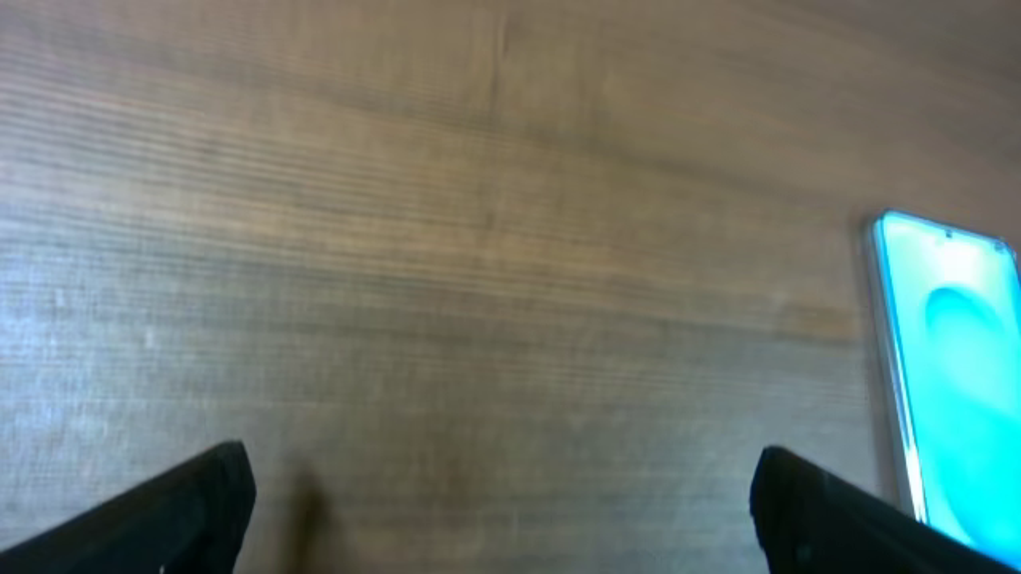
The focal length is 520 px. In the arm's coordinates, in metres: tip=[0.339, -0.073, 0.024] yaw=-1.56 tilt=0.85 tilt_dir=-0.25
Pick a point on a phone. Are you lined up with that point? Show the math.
Phone: at (945, 270)
Going straight down, the gripper lands at: (462, 473)
Offset right in the picture ~ 0.182 m
Offset up in the picture ~ 0.074 m
Picture right, in the arm's axes = (cos(yaw), sin(yaw)) = (cos(-1.56), sin(-1.56)) = (0.011, -1.000)
Picture up, in the arm's axes = (-sin(yaw), cos(yaw)) = (1.000, 0.011)
Move = offset right * picture right + offset up * picture up = 0.182 * (0.011, -1.000) + 0.074 * (1.000, 0.011) = (0.076, -0.181) m
Goal = tip + move = (0.339, -0.073) + (0.076, -0.181) = (0.415, -0.254) m
Length of the move = sqrt(0.076**2 + (-0.181)**2) = 0.196 m
Lined up (within 0.02 m)? 0.196 >= 0.02, so no
